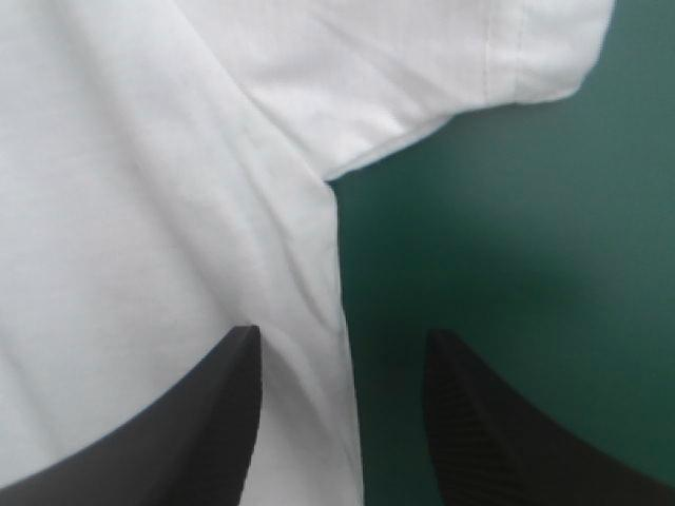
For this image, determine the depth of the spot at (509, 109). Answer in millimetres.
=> 120 mm
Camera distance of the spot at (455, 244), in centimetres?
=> 13.0 cm
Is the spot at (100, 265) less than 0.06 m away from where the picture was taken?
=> No
